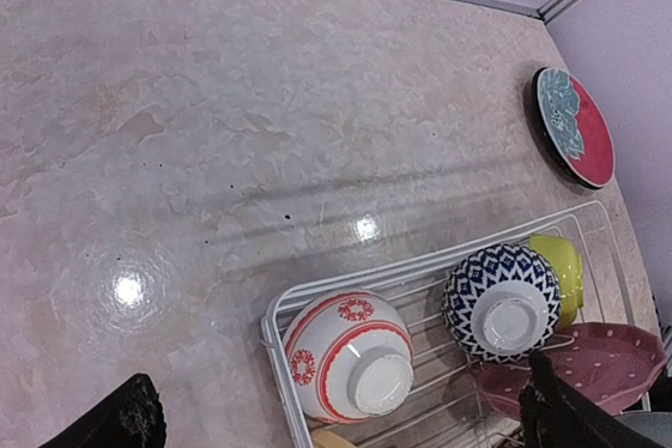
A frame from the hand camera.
Query: Viewed in portrait after a clockwise quarter-turn, does the black-and-white bowl near (501, 302) lie toward the top or bottom?
Result: bottom
Query: On which side should I place a label so it sits over the black-and-white bowl near (501, 302), left or right?
Result: right
Query: In a right-to-left scan of the image, is the rack near (445, 418) met after or before the midpoint?
Result: before
